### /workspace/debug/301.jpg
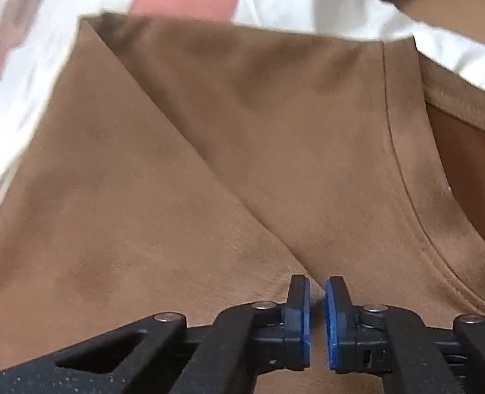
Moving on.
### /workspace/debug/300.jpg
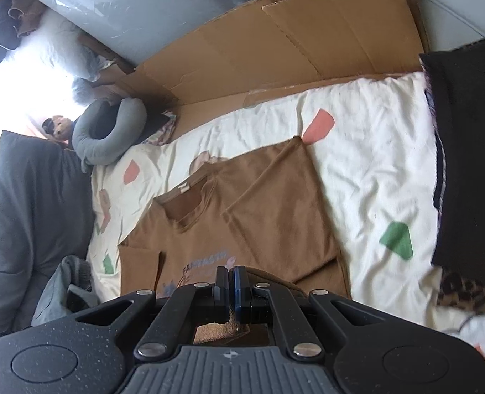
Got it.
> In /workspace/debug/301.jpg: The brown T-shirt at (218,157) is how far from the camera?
21.3 cm
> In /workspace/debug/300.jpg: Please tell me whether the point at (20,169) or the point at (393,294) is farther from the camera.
The point at (20,169)
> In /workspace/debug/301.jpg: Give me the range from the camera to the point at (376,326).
9.4 cm
